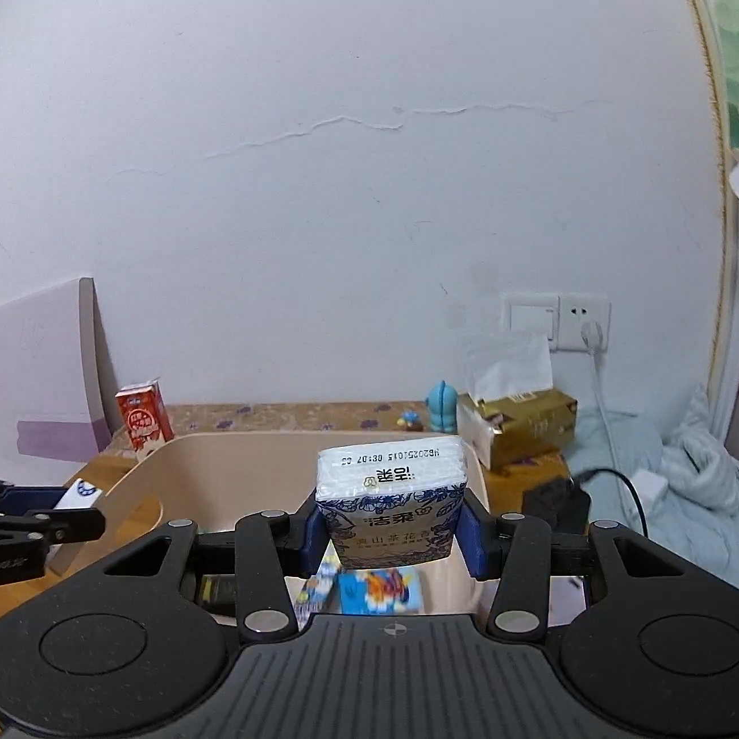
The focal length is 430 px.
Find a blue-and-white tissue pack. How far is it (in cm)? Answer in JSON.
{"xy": [387, 498], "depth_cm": 11.2}
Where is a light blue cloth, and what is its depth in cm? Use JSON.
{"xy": [725, 535], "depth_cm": 41.7}
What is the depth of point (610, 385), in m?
0.664
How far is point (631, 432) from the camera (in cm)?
61.7
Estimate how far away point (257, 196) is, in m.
0.605
